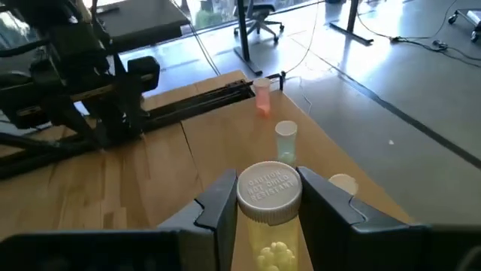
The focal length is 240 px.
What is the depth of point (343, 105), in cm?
200.9
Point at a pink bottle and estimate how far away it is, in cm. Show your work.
Location: (261, 83)
Edges: (261, 78), (261, 114)
Size in pixels = 114 - 78 = 36 px
Actual size: about 6.2 cm
Distance from the camera = focal length * actual size / size in pixels = 240 * 6.2 / 36 = 41.3 cm
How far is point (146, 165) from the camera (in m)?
0.570
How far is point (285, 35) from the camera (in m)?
3.217
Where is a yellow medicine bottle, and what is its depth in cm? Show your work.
Location: (269, 184)
Edges: (246, 216), (297, 216)
Size in pixels = 297 - 246 = 51 px
Actual size: about 1.9 cm
Distance from the camera = focal length * actual size / size in pixels = 240 * 1.9 / 51 = 8.9 cm
